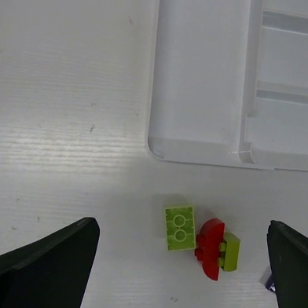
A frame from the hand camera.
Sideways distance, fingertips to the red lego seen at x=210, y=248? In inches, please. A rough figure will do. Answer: Just about 1 in to the right.
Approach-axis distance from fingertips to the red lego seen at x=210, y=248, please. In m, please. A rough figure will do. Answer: Around 0.08 m forward.
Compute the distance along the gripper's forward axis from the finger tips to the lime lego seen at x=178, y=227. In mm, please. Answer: Estimated 98 mm.
